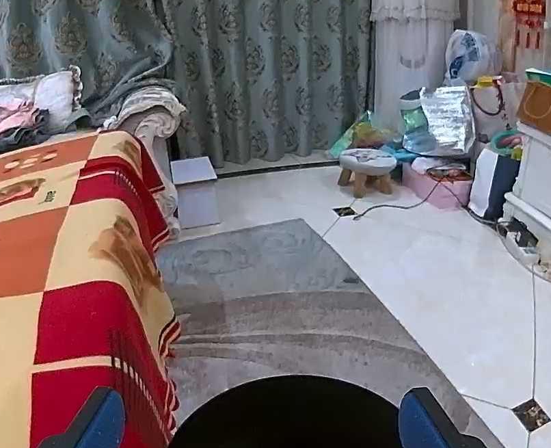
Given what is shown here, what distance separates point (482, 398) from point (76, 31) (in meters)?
2.088

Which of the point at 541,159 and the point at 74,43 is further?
the point at 74,43

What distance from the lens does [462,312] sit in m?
1.151

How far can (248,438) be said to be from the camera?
344mm

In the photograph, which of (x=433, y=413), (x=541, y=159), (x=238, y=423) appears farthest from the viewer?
(x=541, y=159)

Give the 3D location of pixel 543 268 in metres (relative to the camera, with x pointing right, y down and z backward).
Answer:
(0.992, 0.129, -1.328)

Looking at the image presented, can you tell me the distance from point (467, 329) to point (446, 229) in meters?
0.619

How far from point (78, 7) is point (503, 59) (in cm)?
205.8

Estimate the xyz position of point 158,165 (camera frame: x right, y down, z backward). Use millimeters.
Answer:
(-404, -209, -1427)

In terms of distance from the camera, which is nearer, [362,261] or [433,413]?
[433,413]

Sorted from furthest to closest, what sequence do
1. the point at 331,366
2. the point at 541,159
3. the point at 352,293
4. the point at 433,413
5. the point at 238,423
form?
the point at 541,159
the point at 352,293
the point at 331,366
the point at 238,423
the point at 433,413

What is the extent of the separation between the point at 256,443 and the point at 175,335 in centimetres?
35.1

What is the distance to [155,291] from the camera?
635 millimetres

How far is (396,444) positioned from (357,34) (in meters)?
2.360

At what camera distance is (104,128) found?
1543mm

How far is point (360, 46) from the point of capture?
7.474 feet

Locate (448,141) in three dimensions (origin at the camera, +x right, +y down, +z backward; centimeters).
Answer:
(80.9, -40.7, -185.4)

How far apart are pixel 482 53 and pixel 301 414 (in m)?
2.009

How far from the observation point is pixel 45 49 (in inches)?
64.58

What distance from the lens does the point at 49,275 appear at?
45.9cm

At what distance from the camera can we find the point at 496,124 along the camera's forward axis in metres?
1.735

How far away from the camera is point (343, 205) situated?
71.50 inches

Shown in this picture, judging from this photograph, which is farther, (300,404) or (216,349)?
(216,349)
